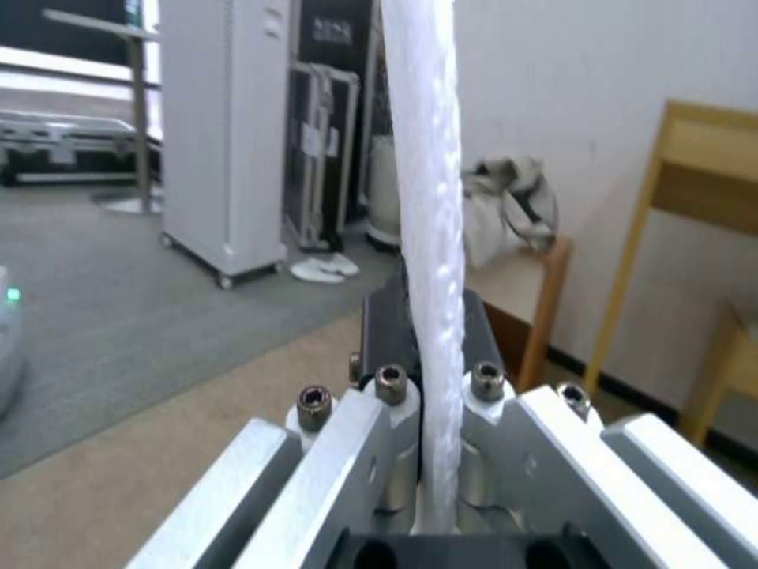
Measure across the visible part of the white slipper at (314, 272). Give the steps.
True size ≈ 23.6 cm
Edge pixels: (294, 264), (340, 282)
Size in pixels = √((340 - 294)² + (282 - 264)²) = 49 px
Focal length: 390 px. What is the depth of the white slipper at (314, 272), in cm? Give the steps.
Distance = focal length × true size / size in pixels = 390 × 23.6 / 49 = 187.8 cm
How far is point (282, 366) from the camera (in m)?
1.304
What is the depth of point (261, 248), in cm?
175.6
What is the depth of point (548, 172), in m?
1.599
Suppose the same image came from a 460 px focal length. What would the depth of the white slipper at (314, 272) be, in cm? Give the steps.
Distance = focal length × true size / size in pixels = 460 × 23.6 / 49 = 221.6 cm
